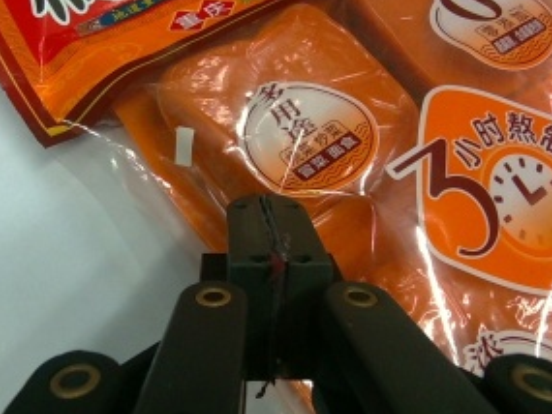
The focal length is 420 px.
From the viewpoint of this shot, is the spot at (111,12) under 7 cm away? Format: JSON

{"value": false}

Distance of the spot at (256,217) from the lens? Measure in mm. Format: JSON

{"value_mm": 88}

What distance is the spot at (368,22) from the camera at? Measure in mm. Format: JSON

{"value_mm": 124}

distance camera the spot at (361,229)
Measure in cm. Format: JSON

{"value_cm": 9.9}

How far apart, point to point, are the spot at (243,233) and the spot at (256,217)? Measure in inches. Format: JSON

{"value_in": 0.2}

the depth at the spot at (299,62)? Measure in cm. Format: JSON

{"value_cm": 10.8}

